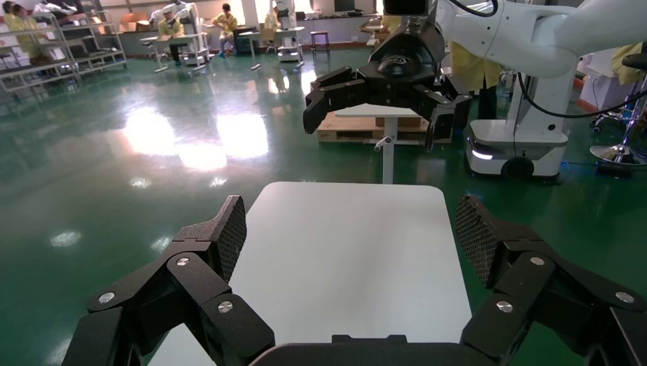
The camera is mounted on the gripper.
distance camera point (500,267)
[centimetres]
About 12.2cm
